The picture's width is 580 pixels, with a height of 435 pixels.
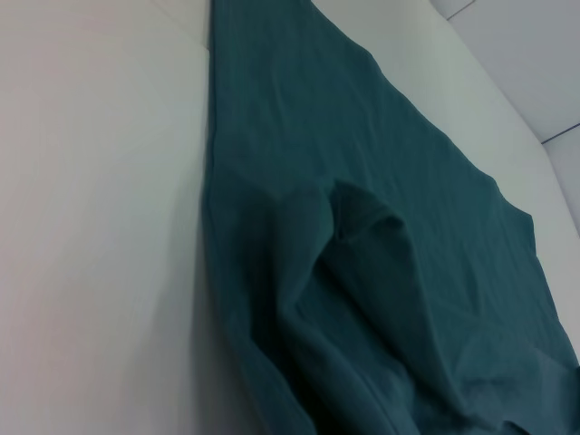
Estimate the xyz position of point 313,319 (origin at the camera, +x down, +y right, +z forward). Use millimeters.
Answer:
(49, 14, 272)

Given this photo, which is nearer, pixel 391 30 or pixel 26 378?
pixel 26 378

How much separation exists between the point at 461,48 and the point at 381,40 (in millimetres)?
369

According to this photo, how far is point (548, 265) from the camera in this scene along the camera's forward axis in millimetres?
721

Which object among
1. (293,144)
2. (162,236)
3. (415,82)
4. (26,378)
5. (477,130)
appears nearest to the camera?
(26,378)

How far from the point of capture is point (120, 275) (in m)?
0.203

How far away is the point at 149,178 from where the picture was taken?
9.31 inches

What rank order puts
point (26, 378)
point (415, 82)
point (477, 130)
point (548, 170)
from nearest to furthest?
point (26, 378), point (415, 82), point (477, 130), point (548, 170)

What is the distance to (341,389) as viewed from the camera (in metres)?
0.245

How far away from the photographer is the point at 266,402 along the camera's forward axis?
22.3 cm

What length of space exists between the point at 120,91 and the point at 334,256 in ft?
0.436

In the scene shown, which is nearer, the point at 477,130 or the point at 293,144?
the point at 293,144

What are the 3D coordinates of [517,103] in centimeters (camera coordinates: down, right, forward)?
(-21.7, 42.9, 102.7)

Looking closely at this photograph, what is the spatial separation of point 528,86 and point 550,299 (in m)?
0.512

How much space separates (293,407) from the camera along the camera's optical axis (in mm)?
225

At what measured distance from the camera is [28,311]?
6.78 inches

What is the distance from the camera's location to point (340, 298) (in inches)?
11.67

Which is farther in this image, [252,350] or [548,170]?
[548,170]

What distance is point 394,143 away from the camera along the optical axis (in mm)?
478

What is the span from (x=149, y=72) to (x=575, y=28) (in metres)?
0.870

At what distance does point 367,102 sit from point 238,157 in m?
0.213

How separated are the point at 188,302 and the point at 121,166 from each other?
0.062 metres

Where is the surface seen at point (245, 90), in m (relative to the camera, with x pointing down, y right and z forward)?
(-0.077, -0.023, 0.325)
